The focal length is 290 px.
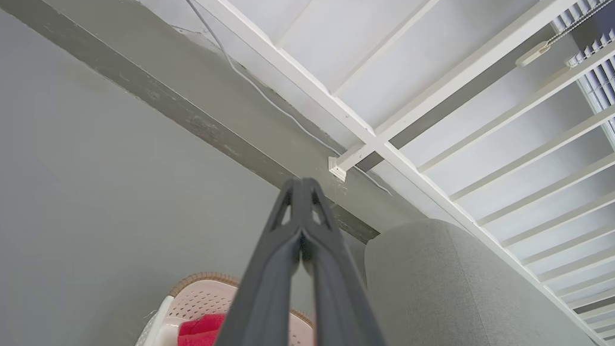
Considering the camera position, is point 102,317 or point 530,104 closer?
point 102,317

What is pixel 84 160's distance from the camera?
1.624 ft

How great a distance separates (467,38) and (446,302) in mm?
794

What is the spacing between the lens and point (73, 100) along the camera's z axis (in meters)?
0.539

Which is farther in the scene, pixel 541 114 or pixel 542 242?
pixel 542 242

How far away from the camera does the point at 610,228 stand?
1.087m

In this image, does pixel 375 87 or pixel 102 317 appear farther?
pixel 375 87

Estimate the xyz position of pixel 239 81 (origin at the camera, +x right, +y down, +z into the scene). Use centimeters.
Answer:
(-20.6, -27.9, 87.6)

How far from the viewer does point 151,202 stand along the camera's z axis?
0.543 meters

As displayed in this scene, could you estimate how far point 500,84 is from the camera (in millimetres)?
949

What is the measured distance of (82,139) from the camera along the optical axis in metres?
0.513

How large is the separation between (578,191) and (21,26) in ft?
5.439

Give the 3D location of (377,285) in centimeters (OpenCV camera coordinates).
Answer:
(15.7, 25.3, 67.0)

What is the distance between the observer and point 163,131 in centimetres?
65.6

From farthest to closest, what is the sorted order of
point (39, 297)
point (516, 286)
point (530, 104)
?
point (530, 104) → point (516, 286) → point (39, 297)

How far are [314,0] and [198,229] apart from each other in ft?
1.821

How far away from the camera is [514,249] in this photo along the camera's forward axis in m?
1.230

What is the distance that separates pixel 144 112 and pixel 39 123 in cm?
20.6

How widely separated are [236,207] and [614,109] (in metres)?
1.052

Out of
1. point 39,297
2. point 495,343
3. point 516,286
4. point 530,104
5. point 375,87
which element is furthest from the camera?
point 375,87

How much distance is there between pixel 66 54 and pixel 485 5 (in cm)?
109.8

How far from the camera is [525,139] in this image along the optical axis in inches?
39.09

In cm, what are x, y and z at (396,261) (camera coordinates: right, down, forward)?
(19.9, 19.7, 66.7)
